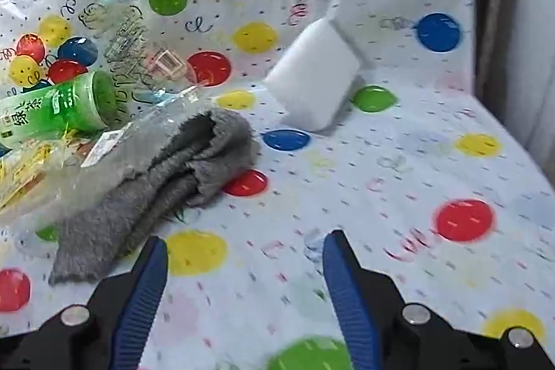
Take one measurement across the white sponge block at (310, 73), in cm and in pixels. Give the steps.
Real size: about 7.6 cm
Opposite edges: (285, 50), (343, 102)
Size in the image = sqrt((343 - 285)^2 + (102 - 50)^2) = 78 px
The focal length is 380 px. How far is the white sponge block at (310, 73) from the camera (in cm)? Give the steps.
Distance = focal length * real size / size in the image = 380 * 7.6 / 78 = 37.0 cm
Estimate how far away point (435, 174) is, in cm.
28.3
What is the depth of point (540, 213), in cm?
21.9
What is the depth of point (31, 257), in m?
0.250
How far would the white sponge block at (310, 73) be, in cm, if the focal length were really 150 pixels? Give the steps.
Distance = focal length * real size / size in the image = 150 * 7.6 / 78 = 14.6 cm
